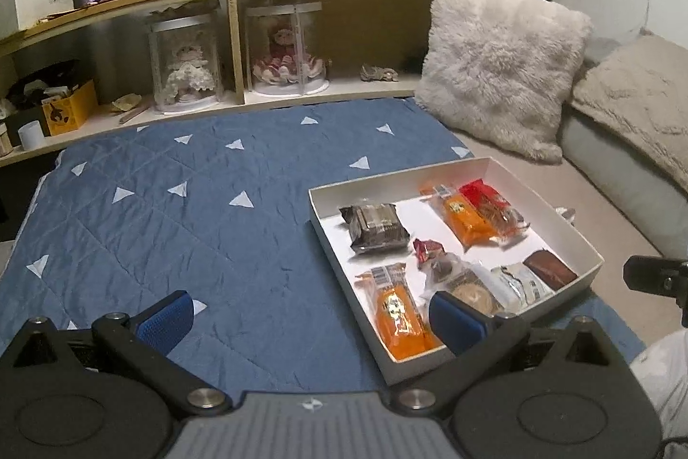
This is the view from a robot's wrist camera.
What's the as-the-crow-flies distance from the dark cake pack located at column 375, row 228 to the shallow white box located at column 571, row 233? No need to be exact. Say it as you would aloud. eleven inches
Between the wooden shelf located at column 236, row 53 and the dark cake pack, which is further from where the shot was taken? the wooden shelf
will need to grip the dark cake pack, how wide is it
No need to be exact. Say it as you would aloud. three inches
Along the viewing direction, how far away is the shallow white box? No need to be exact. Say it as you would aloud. fifteen inches
